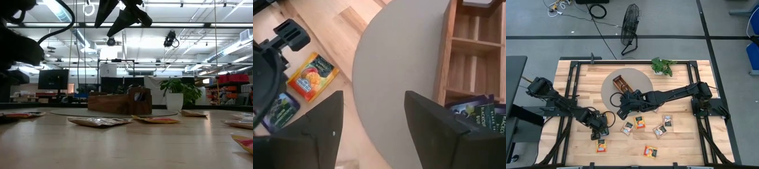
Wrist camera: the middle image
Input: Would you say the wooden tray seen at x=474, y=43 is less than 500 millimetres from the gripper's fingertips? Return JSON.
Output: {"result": true}
